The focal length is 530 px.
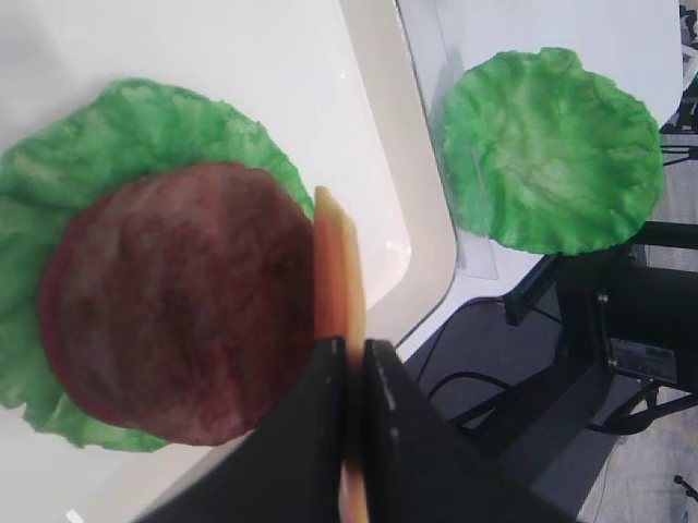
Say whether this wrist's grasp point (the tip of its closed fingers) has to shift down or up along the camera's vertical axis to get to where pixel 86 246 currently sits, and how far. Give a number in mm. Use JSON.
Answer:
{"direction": "up", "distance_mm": 26}

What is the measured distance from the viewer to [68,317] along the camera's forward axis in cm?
13.9

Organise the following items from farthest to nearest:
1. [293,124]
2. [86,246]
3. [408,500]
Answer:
[293,124], [86,246], [408,500]

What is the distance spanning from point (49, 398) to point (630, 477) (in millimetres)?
3141

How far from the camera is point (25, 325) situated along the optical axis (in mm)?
147

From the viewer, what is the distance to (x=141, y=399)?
15.0 cm

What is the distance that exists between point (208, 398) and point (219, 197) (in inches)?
2.43

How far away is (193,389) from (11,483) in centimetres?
6.9

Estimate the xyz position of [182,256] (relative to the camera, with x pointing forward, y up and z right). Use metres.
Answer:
(0.154, -0.005, -0.048)

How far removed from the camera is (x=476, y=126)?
0.966 feet

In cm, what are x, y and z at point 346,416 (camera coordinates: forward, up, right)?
(10.5, -3.5, -0.1)

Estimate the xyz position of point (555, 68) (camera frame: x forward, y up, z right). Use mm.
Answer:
(258, 81, 98)

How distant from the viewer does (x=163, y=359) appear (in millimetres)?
153

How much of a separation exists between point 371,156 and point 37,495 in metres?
0.191

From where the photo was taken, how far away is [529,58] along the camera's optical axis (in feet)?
0.861

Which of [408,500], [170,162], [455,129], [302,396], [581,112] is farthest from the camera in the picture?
[455,129]

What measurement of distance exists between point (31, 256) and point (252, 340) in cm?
6.8

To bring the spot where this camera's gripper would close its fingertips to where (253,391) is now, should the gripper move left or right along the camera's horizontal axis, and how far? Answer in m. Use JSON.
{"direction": "left", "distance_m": 0.033}

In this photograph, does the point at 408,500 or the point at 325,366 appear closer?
the point at 408,500

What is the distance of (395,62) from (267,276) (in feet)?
0.405

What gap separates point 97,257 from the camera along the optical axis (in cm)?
14.0

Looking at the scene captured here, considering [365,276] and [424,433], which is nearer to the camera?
[424,433]

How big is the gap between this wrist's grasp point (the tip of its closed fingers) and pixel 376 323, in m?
0.152

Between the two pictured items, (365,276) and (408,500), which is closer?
(408,500)

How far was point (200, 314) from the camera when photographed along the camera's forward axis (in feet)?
0.528

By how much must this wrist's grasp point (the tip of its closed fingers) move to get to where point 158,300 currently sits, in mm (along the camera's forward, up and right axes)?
(29, 10, -55)

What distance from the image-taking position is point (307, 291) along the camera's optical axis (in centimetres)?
19.2
